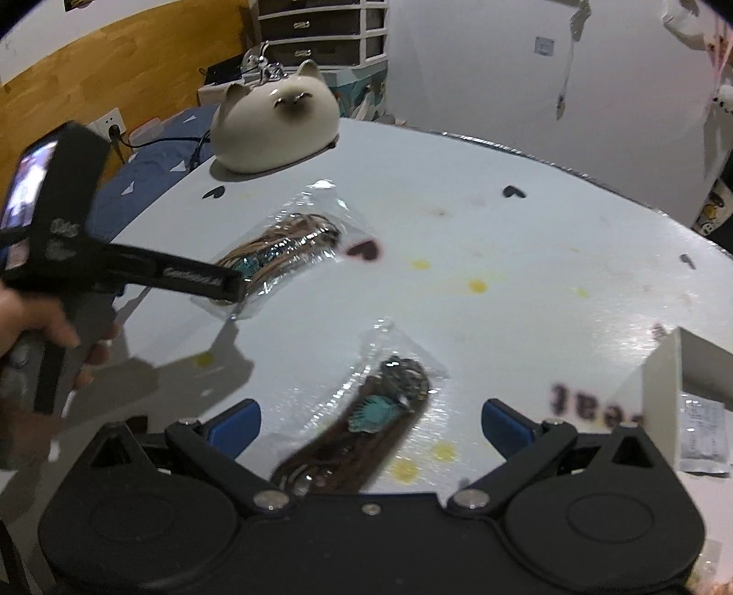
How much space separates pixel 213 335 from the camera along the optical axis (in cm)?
24.5

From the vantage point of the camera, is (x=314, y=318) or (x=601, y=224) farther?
(x=601, y=224)

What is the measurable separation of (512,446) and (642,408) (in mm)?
191

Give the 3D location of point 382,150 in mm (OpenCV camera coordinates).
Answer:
(11, -222, 413)

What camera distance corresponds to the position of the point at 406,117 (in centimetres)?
101.6

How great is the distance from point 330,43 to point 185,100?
519 millimetres

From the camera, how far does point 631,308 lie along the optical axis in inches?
9.97

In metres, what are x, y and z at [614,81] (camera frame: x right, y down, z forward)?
(0.675, -0.667, 0.597)

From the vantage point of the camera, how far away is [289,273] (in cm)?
28.1

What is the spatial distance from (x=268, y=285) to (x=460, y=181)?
24.8 centimetres

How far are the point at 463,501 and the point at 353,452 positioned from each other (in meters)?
0.134

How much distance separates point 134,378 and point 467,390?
0.253 m

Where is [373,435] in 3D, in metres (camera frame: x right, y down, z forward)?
(0.000, 0.066, 0.185)

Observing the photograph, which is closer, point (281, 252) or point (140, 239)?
point (281, 252)

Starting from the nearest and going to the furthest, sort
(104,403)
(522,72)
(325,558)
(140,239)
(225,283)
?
(325,558) → (225,283) → (104,403) → (140,239) → (522,72)

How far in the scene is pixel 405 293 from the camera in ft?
0.873

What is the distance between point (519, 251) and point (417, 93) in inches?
36.47

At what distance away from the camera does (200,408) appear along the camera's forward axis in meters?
0.209

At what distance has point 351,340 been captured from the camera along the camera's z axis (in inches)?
9.49

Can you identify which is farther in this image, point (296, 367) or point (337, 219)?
point (337, 219)

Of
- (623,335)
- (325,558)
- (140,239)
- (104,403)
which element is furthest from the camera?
(140,239)

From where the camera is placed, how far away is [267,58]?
2.539ft

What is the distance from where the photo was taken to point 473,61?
0.771 meters
